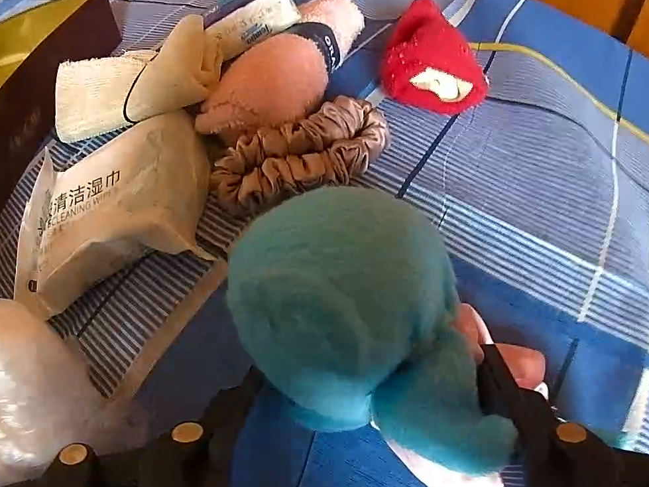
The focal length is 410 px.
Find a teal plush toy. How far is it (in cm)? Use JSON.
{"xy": [344, 302], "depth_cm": 7.9}
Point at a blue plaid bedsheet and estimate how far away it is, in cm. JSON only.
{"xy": [620, 225], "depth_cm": 17.6}
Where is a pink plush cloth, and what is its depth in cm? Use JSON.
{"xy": [278, 81], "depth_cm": 16.1}
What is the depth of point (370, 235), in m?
0.09
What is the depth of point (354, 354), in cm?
7.9
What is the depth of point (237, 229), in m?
0.16
